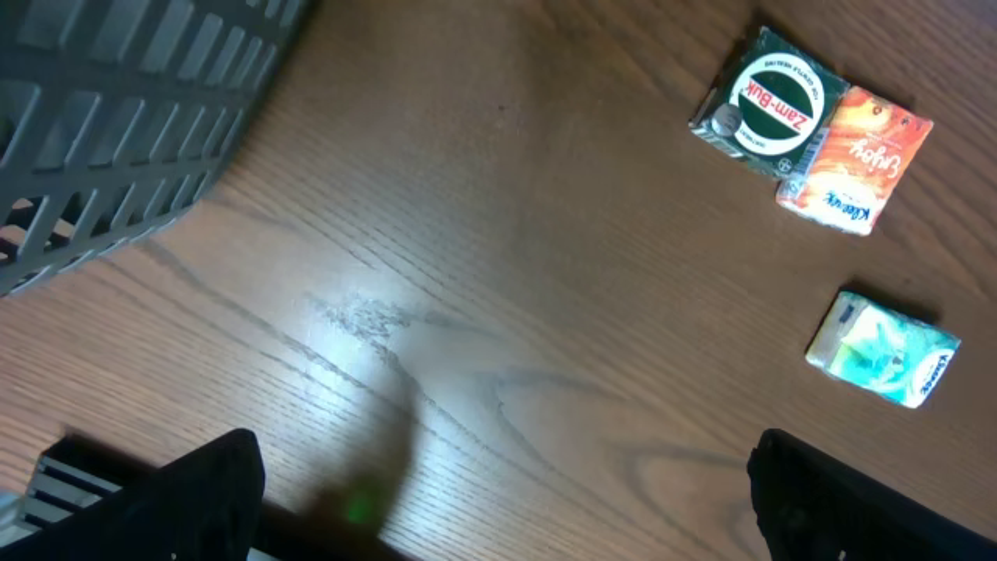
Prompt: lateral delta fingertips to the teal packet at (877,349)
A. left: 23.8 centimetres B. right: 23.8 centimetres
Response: B

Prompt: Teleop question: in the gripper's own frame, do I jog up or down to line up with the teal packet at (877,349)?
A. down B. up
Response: A

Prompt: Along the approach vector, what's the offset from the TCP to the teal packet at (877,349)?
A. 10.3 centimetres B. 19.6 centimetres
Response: B

